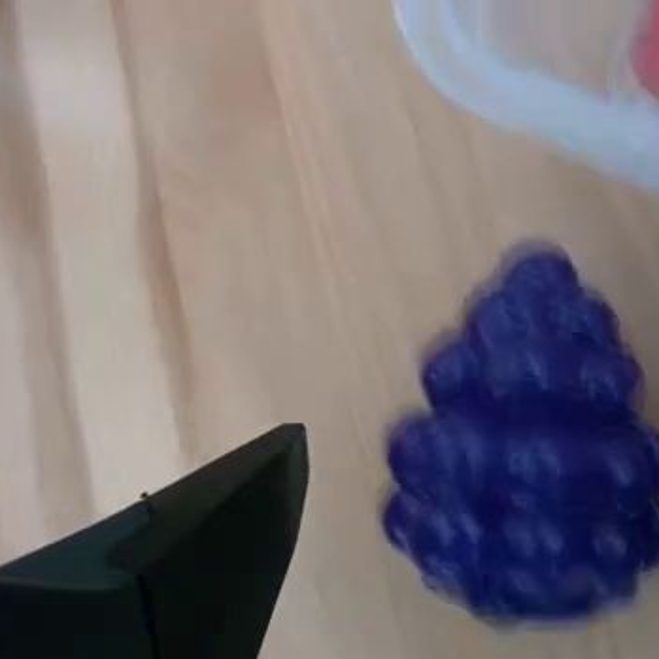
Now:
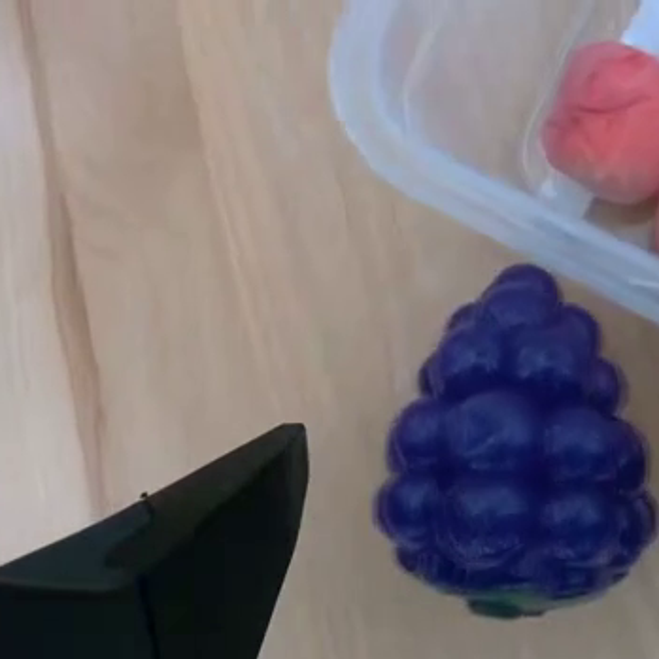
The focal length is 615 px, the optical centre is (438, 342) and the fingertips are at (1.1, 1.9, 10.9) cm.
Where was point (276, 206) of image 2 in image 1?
[352, 162]
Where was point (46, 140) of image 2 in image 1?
[136, 117]
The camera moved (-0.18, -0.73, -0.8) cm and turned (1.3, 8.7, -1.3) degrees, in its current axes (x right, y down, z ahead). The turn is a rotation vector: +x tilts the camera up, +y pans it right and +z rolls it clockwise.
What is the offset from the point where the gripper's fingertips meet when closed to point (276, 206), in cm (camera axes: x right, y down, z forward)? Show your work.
Match in image 1: (352, 162)
Lens distortion: small
Without the rotation = (352, 162) rotated by (-1.3, -8.7, 1.3) degrees = (259, 168)
Disparity in y = 168 - 206 = -38 px
Pixels from centre = 168 - 342 = -174 px
Depth = (focal length * move down - pixels from centre * move ahead) / disparity = (615 * (-0.73) - (-174) * (-0.8)) / (-38) = (-448.95 - 139.2) / (-38) = -588.15 / (-38) = 15.5 cm
Right of the camera = (x - centre x) * depth / focal length = (276 - 438) * 15.5 / 615 = -4.1 cm
Down from the camera = (y - centre y) * depth / focal length = (206 - 342) * 15.5 / 615 = -3.4 cm
From the fingertips = (right, down, depth) - fingertips = (-4.1, -3.4, 15.5) - (1.1, 1.9, 10.9) = (-5.2, -5.3, 4.6) cm
Between the fingers? no
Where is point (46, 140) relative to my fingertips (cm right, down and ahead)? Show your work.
Match in image 1: (136, 117)
Lens distortion: small
Without the rotation = (136, 117) rotated by (-1.3, -8.7, 1.3) degrees = (19, 104)
Disparity in y = 104 - 140 = -36 px
Pixels from centre = 104 - 342 = -238 px
Depth = (focal length * move down - pixels from centre * move ahead) / disparity = (615 * (-0.73) - (-238) * (-0.8)) / (-36) = (-448.95 - 190.4) / (-36) = -639.35 / (-36) = 17.8 cm
Right of the camera ~ -11.5 cm
Down from the camera ~ -5.9 cm
From the fingertips = (right, down, depth) - fingertips = (-11.5, -5.9, 17.8) - (1.1, 1.9, 10.9) = (-12.6, -7.8, 6.9) cm
Between the fingers? no
